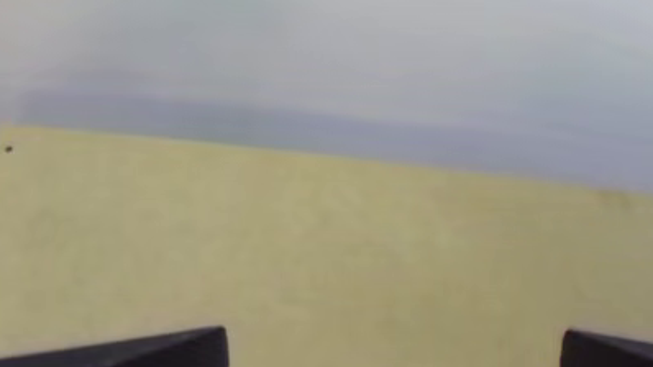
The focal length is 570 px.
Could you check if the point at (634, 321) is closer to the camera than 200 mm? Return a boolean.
False
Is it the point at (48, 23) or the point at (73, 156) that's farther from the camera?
The point at (48, 23)
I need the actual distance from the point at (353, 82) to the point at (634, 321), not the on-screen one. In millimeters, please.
Roughly 361 mm
